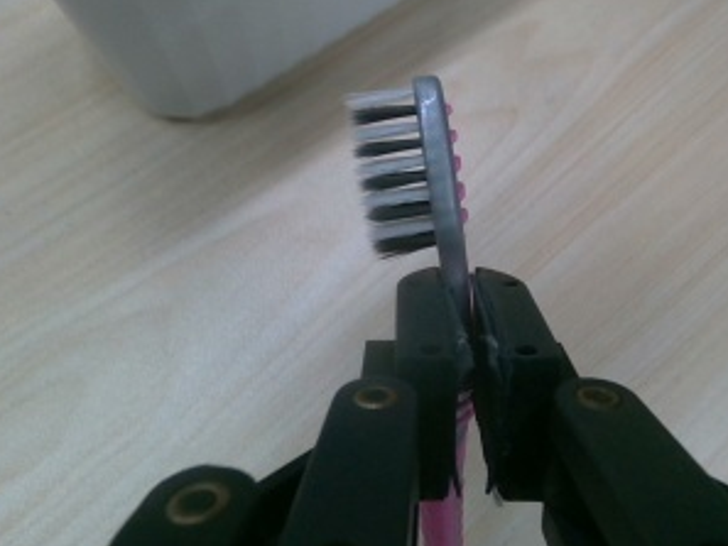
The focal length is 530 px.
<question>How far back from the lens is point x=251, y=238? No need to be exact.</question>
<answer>17 centimetres.</answer>
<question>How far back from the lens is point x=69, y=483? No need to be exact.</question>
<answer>15 centimetres.</answer>
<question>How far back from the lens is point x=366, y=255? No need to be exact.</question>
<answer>17 centimetres.</answer>
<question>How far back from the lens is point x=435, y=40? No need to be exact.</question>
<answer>19 centimetres.</answer>
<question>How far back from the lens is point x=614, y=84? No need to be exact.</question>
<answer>19 centimetres.</answer>
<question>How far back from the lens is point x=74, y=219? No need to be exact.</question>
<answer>17 centimetres.</answer>
